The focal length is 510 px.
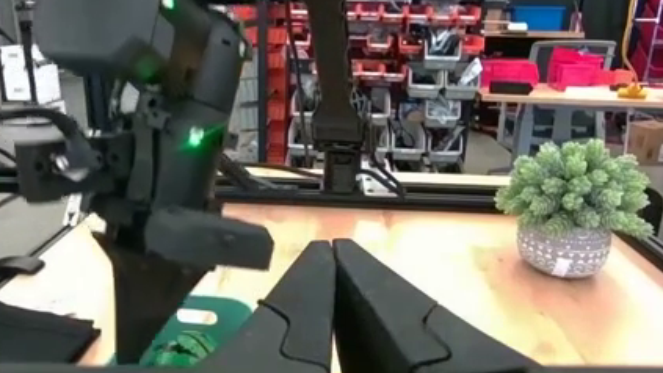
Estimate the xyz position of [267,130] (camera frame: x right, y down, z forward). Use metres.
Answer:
(-0.352, -0.302, 2.721)

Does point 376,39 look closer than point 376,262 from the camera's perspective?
No

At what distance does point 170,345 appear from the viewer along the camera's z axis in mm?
351

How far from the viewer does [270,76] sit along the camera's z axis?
2.640 m

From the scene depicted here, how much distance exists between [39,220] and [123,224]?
2.767 metres

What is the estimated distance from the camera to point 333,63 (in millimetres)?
632

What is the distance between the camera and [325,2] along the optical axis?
55.8cm

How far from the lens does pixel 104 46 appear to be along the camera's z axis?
21.2cm

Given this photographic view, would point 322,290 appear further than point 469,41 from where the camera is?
No

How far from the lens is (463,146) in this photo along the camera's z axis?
7.991ft

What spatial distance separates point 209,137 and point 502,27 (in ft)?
11.953

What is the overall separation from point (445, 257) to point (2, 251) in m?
2.338

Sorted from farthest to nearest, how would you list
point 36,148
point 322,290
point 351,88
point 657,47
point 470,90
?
1. point 657,47
2. point 470,90
3. point 351,88
4. point 36,148
5. point 322,290

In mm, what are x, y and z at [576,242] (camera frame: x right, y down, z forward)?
(252, 57, 556)

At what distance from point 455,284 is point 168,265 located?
364mm

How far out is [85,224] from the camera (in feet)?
2.155

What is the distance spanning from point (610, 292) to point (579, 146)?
15.6 cm

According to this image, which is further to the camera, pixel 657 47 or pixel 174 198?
pixel 657 47

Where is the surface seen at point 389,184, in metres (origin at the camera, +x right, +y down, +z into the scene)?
(0.085, -0.004, 0.781)

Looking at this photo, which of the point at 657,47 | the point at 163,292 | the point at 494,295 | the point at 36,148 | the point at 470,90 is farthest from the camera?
the point at 657,47

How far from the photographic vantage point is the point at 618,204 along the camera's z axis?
533 millimetres

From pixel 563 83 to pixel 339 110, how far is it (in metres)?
2.161

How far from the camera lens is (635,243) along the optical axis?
675 mm
